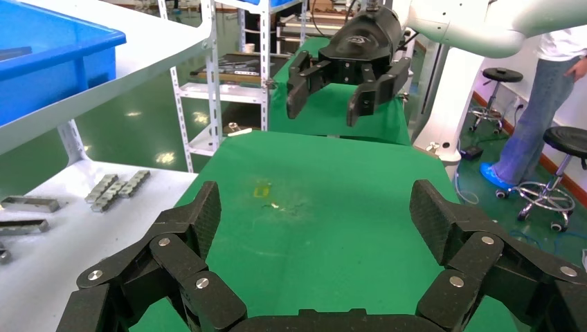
Find the depth of point 413,270. In millimetres, please. 485 millimeters.
Determine whether point 250,299 is located at a distance greater than 600 millimeters from the camera. No.
What's the range from the camera to point 58,84? In millimetres, please. 374 millimeters.
Please give distance of point 250,299 from point 413,270. In millimetres, please. 262 millimeters.
Measure point 569,226 to point 455,108, straight line. In millimetres, please. 1142 millimeters.
Can you estimate how far point 295,208 is from point 58,84? In millimetres, please. 414 millimeters.
Which is the more faraway one, point 569,226 or point 295,208? Point 569,226.
